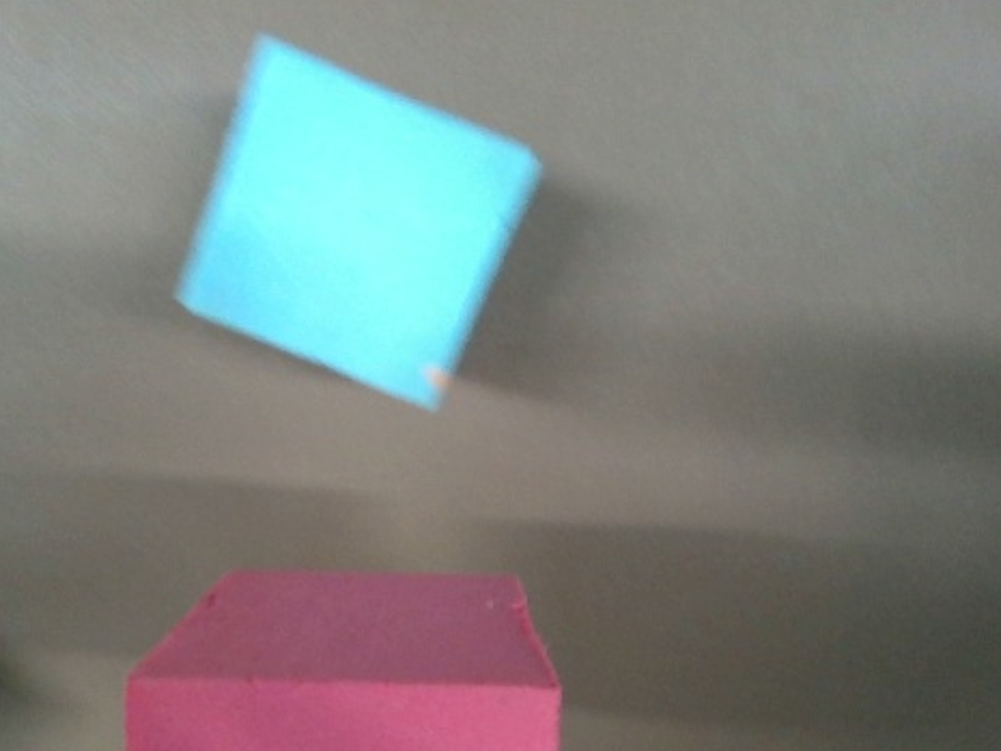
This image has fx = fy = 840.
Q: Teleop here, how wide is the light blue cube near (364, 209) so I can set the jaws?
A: Roughly 6.3 cm.
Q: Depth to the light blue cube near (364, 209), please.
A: Roughly 17.8 cm.
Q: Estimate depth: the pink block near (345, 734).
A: Roughly 11.5 cm.
